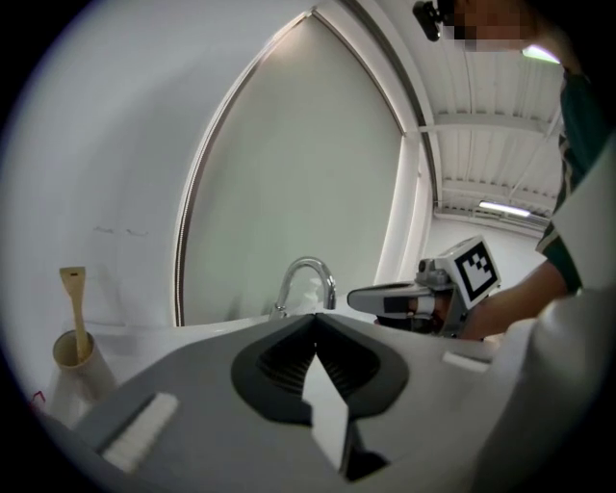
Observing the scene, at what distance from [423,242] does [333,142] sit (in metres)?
2.887

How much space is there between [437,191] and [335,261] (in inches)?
135.04

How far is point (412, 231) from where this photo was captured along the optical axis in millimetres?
2053

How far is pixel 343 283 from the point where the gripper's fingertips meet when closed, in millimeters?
891

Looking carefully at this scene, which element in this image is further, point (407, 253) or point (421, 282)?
point (407, 253)

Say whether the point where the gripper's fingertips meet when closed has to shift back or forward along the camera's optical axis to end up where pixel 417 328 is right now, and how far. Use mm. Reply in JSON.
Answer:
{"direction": "forward", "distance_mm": 49}

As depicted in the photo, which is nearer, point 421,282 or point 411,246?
point 421,282

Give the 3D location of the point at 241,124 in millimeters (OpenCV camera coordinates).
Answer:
(-220, -383, 358)

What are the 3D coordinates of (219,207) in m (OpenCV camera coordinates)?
(-0.267, -0.110, 0.383)

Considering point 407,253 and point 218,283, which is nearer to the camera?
point 218,283

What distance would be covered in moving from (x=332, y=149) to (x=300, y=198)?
1.080ft

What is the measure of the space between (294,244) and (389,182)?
1.194 m

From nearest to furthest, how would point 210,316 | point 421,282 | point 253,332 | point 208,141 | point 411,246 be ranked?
point 253,332 → point 421,282 → point 208,141 → point 210,316 → point 411,246

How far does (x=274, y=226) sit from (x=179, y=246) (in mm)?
314

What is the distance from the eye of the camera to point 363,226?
0.997m

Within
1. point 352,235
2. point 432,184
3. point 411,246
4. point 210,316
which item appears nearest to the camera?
point 210,316

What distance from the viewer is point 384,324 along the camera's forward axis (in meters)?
0.183

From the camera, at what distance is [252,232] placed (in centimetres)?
46.8

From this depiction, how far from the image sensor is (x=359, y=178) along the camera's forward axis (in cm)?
85.4

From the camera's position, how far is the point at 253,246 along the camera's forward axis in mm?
480

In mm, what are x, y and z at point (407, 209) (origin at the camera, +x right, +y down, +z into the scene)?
(999, -363, 1307)

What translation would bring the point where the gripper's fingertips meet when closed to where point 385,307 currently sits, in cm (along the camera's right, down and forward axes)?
(8.0, 2.1, 4.2)

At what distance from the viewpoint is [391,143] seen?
1.156m

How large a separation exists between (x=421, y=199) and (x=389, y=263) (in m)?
1.537

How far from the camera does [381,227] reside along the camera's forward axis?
1265mm

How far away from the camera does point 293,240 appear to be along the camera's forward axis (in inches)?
23.20

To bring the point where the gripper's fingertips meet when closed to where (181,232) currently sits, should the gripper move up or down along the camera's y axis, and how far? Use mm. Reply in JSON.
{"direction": "up", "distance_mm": 86}
